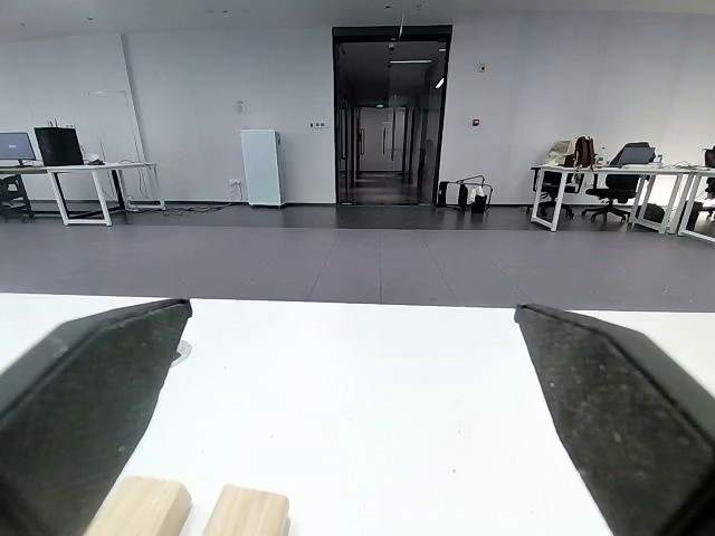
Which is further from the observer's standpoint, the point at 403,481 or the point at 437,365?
the point at 437,365

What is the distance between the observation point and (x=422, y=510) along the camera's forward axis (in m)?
0.188

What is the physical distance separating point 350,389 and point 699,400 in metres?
0.249

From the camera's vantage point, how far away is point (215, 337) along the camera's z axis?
1.168ft

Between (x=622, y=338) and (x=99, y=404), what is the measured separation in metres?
0.099

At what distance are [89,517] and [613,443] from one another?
0.314 feet

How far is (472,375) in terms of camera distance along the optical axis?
0.299 metres

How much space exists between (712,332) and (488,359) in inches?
10.65

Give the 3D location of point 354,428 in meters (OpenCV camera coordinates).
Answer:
(-0.001, 0.101, 0.244)

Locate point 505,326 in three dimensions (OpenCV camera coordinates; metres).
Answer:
(0.166, 0.043, 0.378)

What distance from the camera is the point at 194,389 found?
11.12 inches

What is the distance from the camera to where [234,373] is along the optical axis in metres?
0.301

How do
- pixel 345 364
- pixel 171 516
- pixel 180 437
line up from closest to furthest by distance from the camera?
pixel 171 516 → pixel 180 437 → pixel 345 364

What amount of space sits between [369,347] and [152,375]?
267 millimetres

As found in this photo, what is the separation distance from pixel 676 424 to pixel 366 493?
0.601 feet

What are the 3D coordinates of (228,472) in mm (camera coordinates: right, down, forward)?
(-78, 114, 209)

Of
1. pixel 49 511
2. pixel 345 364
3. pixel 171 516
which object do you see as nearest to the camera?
pixel 49 511

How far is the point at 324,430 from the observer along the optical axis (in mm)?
241

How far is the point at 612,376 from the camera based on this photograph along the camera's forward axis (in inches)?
2.44

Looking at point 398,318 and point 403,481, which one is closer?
point 403,481

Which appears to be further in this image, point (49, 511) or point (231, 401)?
point (231, 401)

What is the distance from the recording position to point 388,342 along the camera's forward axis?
1.140 ft

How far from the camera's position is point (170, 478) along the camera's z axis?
0.204 metres
